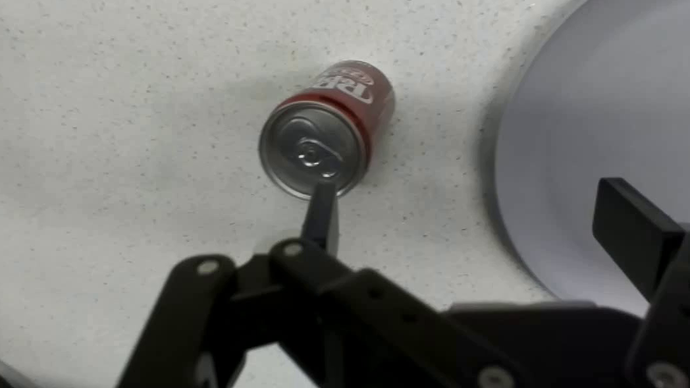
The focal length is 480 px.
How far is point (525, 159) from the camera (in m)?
0.319
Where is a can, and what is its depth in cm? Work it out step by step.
Location: (320, 133)
Edge pixels: (280, 103), (373, 150)
Size in pixels = √((373 - 280)² + (150 - 103)²) = 104 px
Physical size ≈ 5.0 cm
Depth = focal length × physical size / size in pixels = 480 × 5.0 / 104 = 23.1 cm
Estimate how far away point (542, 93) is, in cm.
30.2
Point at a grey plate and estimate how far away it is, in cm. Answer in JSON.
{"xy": [651, 102], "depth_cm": 29.6}
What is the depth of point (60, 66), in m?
0.363
